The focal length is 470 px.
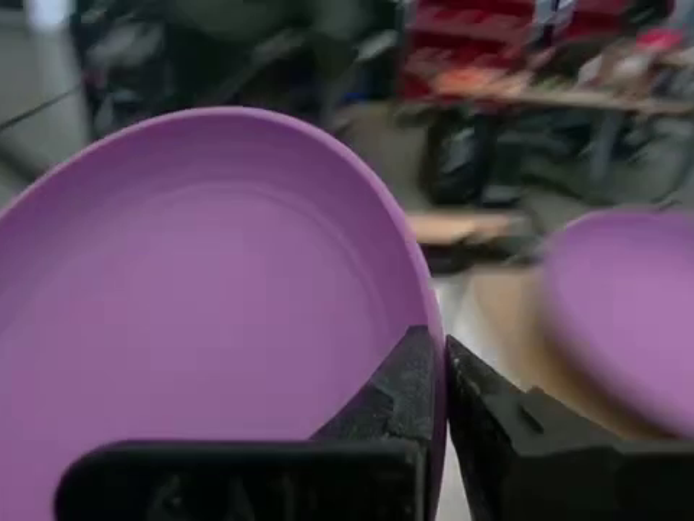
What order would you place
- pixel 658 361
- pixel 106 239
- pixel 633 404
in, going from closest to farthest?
pixel 106 239 → pixel 633 404 → pixel 658 361

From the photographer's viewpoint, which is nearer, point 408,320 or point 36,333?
point 408,320

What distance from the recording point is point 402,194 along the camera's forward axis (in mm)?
2845

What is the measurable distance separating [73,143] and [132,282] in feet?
10.251

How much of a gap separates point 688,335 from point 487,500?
248 millimetres

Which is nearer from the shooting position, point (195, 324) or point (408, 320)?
point (408, 320)

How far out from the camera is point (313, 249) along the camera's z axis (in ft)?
0.489

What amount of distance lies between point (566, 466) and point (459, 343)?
50 millimetres

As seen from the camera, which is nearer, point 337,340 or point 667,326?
point 337,340

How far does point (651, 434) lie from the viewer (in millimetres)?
212

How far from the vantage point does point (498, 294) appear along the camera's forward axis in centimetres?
32.2

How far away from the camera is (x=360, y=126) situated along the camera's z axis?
3.918 meters

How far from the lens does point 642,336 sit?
0.244m

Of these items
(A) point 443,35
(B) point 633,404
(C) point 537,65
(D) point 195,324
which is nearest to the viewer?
(D) point 195,324

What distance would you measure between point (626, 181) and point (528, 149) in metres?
1.124

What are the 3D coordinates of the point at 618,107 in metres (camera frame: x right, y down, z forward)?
(1.713, -0.965, 2.817)

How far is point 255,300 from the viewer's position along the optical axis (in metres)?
0.151

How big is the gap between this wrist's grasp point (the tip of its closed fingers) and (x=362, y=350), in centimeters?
2.9

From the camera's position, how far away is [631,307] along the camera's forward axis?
26.0 cm

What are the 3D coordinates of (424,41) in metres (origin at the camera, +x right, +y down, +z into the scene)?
(0.637, -1.791, 3.786)

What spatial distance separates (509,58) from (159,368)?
3361mm

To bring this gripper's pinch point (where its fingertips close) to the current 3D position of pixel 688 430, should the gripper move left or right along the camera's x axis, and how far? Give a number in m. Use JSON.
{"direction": "right", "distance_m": 0.129}

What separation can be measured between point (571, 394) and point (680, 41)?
4069 mm

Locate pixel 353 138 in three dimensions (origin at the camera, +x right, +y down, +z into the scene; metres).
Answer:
(0.059, -0.954, 3.670)

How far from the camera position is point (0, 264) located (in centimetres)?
17.2

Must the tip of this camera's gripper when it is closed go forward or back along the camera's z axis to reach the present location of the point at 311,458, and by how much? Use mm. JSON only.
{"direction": "back", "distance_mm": 72}

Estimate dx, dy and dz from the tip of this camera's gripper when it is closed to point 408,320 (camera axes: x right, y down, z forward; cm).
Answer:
(-0.3, -0.4, 1.4)
